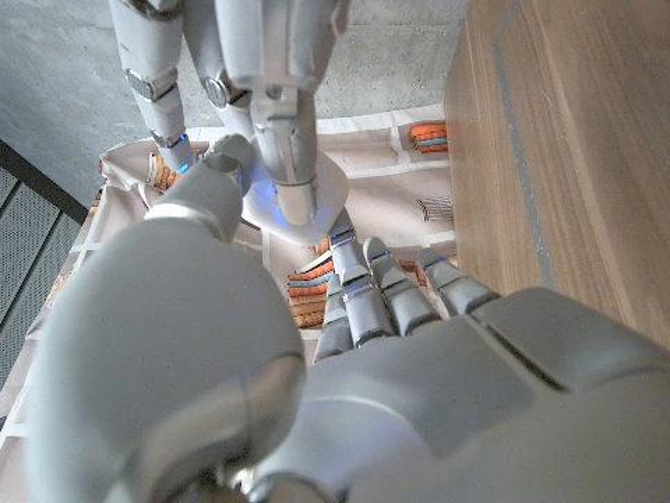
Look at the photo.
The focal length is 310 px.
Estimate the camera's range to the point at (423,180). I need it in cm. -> About 73.5 cm
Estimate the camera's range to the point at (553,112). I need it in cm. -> About 34.5 cm
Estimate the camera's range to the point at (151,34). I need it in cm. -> About 12.5 cm
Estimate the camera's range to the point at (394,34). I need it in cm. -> About 72.8 cm
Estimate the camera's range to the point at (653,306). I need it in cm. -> About 21.5 cm
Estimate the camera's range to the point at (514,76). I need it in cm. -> About 44.4 cm
